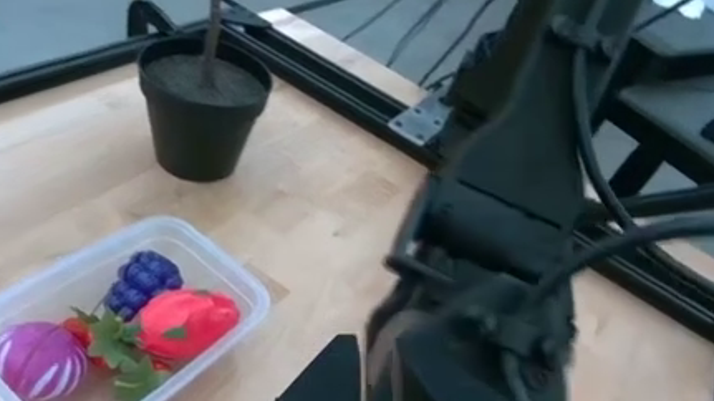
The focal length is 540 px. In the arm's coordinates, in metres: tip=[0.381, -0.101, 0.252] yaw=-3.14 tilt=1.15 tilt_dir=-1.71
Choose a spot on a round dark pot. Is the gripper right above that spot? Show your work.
Round dark pot: pixel (204, 106)
Where the gripper would land: below the picture
Error right in the picture ≈ -0.072 m
Error up in the picture ≈ 0.356 m
Picture right, in the arm's axes = (cos(yaw), sin(yaw)) = (cos(-3.14), sin(-3.14)) = (-1.000, -0.002)
Picture up, in the arm's axes = (-sin(yaw), cos(yaw)) = (0.002, -1.000)
Move = error right × picture right + error up × picture up = -0.072 × (-1.000, -0.002) + 0.356 × (0.002, -1.000) = (0.073, -0.356) m
New position = tip + move = (0.381, -0.101) + (0.073, -0.356) = (0.454, -0.457) m
Length of the move = √(0.073² + (-0.356)²) = 0.363 m
Lined up (within 0.02 m)? 0.363 ≥ 0.02, so no
